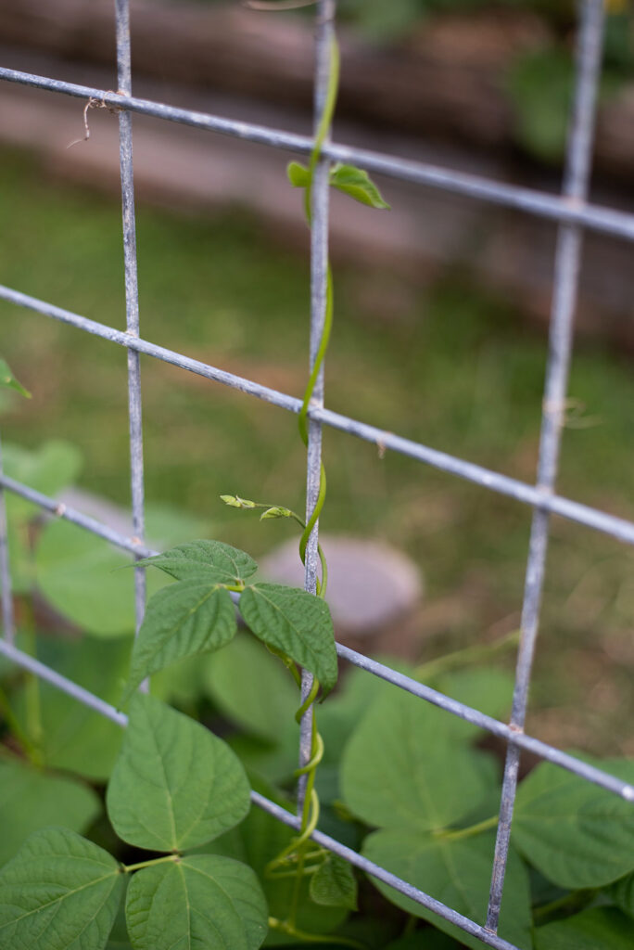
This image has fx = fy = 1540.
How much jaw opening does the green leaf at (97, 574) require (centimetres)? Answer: 6.2 centimetres.
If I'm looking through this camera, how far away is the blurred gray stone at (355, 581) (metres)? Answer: 1.071 metres.
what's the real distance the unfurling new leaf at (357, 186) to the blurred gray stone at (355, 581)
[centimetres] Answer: 55.0 centimetres.
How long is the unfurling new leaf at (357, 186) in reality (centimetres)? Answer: 2.4 centimetres.
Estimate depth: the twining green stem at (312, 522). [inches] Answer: 23.5 inches.
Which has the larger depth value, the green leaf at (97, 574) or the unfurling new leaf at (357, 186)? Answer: The green leaf.
